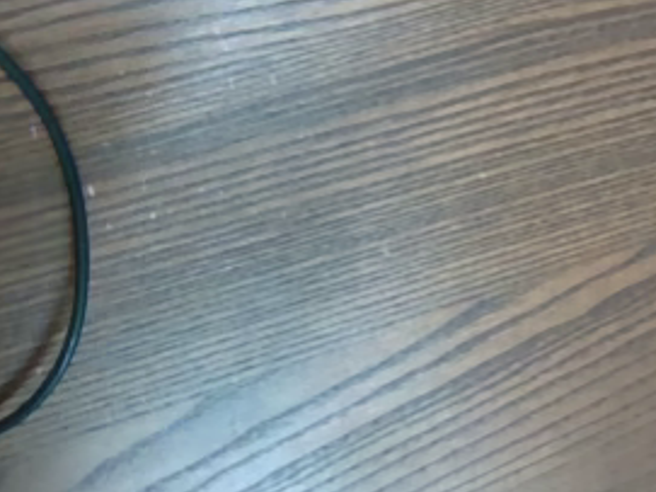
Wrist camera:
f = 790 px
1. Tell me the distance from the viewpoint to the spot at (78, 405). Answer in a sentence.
In this image, the depth of the spot at (78, 405) is roughly 266 millimeters.
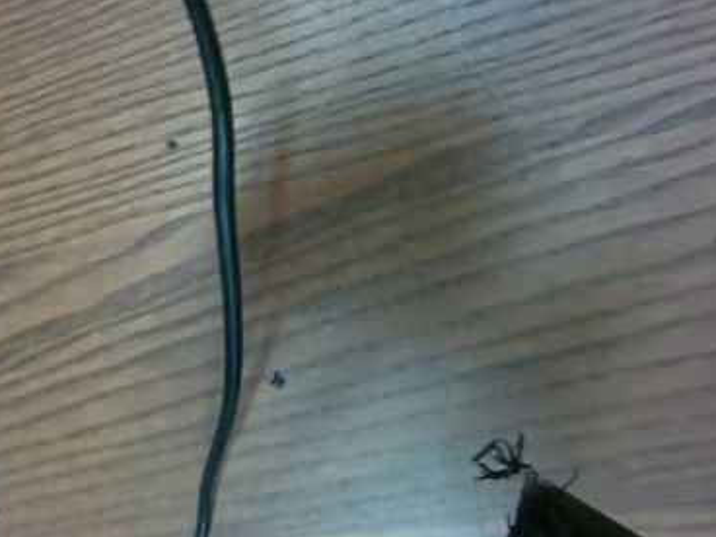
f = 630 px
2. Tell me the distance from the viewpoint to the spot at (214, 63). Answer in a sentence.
In this image, the depth of the spot at (214, 63) is roughly 182 millimeters.
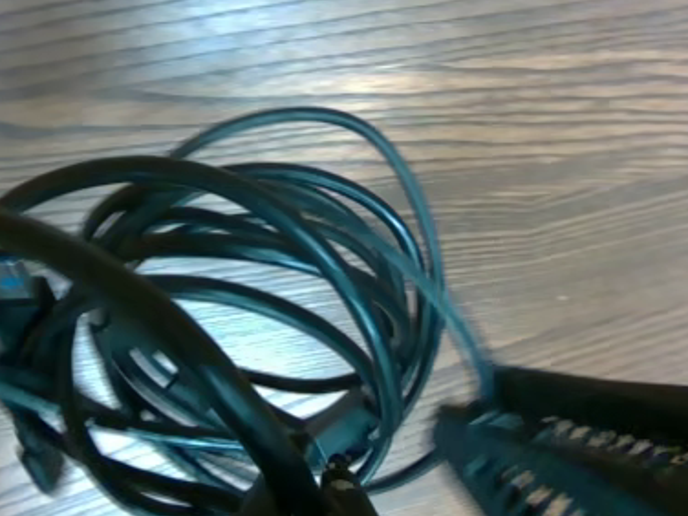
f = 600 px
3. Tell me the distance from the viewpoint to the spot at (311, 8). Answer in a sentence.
In this image, the depth of the spot at (311, 8) is roughly 257 millimeters.
